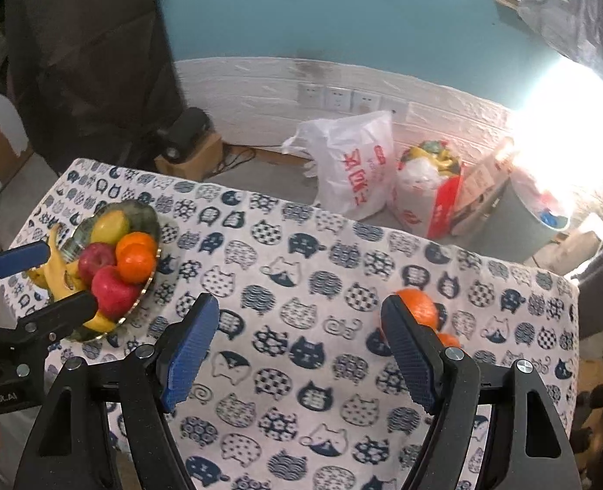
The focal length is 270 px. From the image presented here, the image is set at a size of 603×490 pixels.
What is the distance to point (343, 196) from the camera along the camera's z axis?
0.741m

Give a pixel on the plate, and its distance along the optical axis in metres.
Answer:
[148, 226], 0.360 metres

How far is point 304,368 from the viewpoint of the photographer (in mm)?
279

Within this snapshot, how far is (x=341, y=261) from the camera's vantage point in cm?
34.4

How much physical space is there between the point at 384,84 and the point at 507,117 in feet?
1.263

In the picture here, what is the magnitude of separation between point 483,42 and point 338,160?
1.762 ft

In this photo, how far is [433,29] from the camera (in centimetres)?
44.5

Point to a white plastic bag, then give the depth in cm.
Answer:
(354, 167), 71.2 cm

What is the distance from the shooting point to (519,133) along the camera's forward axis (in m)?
0.550

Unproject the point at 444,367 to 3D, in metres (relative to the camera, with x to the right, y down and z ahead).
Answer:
(0.045, 0.039, 0.070)

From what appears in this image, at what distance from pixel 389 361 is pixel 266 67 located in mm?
844

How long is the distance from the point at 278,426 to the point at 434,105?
2.665 feet

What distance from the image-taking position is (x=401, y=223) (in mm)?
754

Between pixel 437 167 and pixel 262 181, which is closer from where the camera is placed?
pixel 437 167

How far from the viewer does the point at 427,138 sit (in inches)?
28.21

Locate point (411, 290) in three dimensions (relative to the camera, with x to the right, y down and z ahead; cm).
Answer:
(12.1, 5.1, 27.6)

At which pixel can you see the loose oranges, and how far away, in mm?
[417, 306], 261 mm

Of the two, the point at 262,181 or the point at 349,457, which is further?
the point at 262,181

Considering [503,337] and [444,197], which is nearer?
[503,337]

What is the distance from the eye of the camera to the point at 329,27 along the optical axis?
1.789 feet
